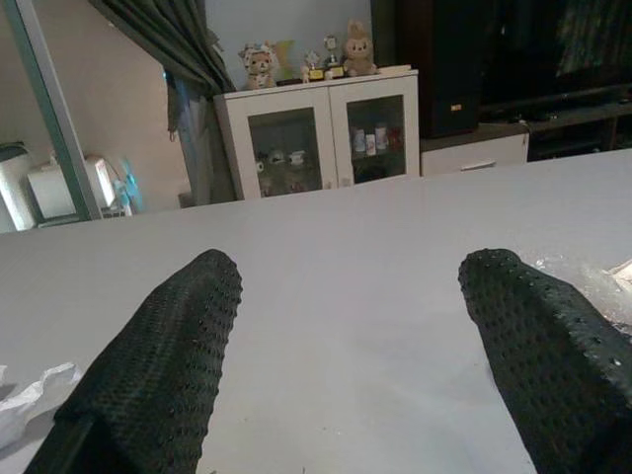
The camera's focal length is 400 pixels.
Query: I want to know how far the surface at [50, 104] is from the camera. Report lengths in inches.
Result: Around 50.5 inches.
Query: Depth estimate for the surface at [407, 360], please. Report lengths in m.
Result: Around 0.269 metres.
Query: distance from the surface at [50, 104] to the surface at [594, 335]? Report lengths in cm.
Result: Around 158.7 centimetres.
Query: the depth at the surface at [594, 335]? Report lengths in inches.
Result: Around 2.5 inches.
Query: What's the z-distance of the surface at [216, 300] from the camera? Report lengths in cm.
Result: Around 8.7 centimetres.
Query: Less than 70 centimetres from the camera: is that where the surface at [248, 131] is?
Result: Nope.
